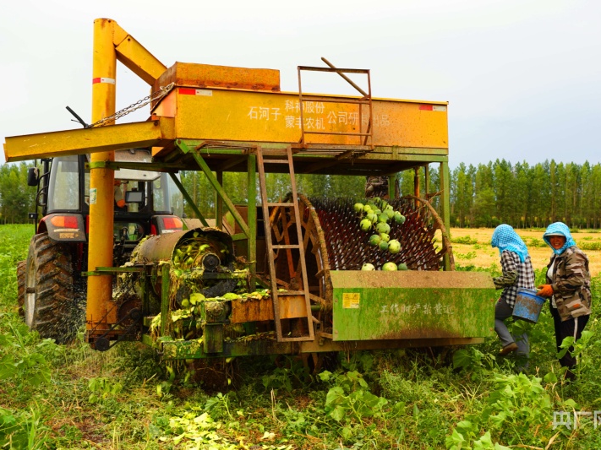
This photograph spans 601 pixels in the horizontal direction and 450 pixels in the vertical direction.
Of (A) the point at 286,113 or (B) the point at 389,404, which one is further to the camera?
(A) the point at 286,113

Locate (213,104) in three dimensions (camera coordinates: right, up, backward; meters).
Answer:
(-0.87, 1.21, -6.63)

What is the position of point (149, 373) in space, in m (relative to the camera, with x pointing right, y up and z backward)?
(-1.55, -1.52, -6.79)

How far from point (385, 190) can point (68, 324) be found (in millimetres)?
4317

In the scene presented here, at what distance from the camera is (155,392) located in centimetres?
623

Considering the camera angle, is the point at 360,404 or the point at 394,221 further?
the point at 394,221

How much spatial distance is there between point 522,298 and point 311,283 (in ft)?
7.45

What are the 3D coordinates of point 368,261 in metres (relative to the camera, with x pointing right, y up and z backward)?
(0.73, -0.39, -7.04)

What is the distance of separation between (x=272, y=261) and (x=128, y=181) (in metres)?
4.34

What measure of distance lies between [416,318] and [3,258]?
1189 centimetres

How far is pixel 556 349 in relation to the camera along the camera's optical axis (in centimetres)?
685

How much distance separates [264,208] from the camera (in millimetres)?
6155

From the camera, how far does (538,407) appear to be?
15.1 feet

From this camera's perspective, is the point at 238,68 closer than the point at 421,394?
No

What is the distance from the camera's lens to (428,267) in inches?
285

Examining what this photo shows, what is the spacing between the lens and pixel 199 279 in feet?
20.0

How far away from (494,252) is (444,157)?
22.0m

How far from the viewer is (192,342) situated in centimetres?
575

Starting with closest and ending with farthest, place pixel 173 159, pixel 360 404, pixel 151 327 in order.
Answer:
pixel 360 404, pixel 151 327, pixel 173 159

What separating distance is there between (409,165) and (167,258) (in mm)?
3099

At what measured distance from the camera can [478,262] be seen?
23.4 metres

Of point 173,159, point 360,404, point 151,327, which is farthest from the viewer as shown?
point 173,159

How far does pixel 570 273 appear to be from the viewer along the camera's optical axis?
6538mm
